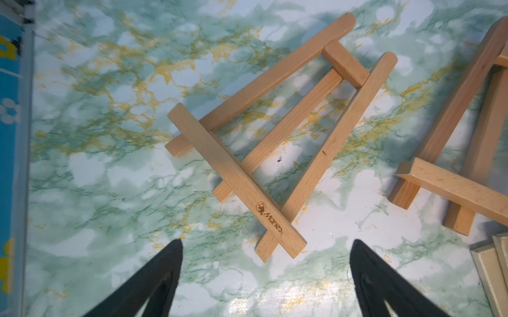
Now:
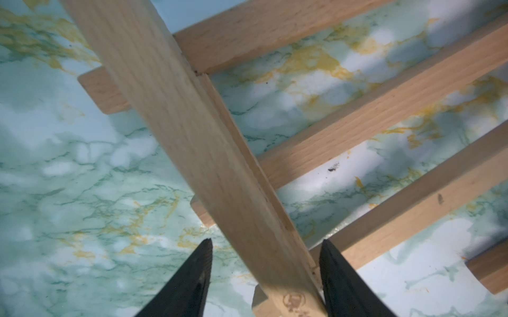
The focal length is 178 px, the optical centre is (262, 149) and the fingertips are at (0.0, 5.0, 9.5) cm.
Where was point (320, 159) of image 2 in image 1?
[266, 153]
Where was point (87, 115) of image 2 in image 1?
[163, 165]
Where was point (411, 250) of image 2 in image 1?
[346, 198]
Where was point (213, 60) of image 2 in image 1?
[213, 125]
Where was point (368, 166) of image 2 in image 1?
[297, 154]
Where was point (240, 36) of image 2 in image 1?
[221, 115]
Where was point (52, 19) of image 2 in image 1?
[152, 130]
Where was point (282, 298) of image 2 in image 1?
[256, 207]
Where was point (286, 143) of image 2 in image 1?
[251, 151]
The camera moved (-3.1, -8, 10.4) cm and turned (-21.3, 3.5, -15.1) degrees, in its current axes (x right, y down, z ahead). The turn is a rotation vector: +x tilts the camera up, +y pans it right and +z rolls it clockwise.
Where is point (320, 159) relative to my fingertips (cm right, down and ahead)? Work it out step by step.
Match in image 1: (266, 153)
Lens distortion: small
With the camera's turn undone = (266, 153) rotated by (21.3, -3.5, 15.1) degrees = (263, 84)
Shift in y = 84 - 159 = -75 px
Pixels from centre = 84 - 149 = -65 px
Depth = (focal length * move down - pixels from centre * move ahead) / shift = (178 * (-8) - (-65) * 10.4) / (-75) = (-1424 - (-676)) / (-75) = -748 / (-75) = 10.0 cm
Right of the camera = (x - centre x) * depth / focal length = (320 - 262) * 10.0 / 178 = 3.3 cm
Down from the camera = (y - centre y) * depth / focal length = (159 - 149) * 10.0 / 178 = 0.6 cm
Offset = (right, down, depth) - fingertips = (3.3, 0.6, 10.0) - (0.0, 5.0, 9.5) = (3.3, -4.4, 0.5) cm
Between the fingers? no
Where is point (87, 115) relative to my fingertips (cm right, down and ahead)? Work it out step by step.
Match in image 1: (163, 165)
Lens distortion: small
With the camera's turn undone = (163, 165) rotated by (21.3, -3.5, 15.1) degrees = (149, 66)
Shift in x = 149 - 87 = 62 px
Pixels from centre = 149 - 262 = -113 px
Depth = (focal length * move right - pixels from centre * move ahead) / shift = (178 * (-3.1) - (-113) * 10.4) / 62 = (-551.8 - (-1175.2)) / 62 = 623.4 / 62 = 10.1 cm
Right of the camera = (x - centre x) * depth / focal length = (87 - 262) * 10.1 / 178 = -9.9 cm
Down from the camera = (y - centre y) * depth / focal length = (115 - 149) * 10.1 / 178 = -1.9 cm
Offset = (right, down, depth) - fingertips = (-9.9, -1.9, 10.1) - (0.0, 5.0, 9.5) = (-9.9, -6.9, 0.6) cm
Between the fingers? no
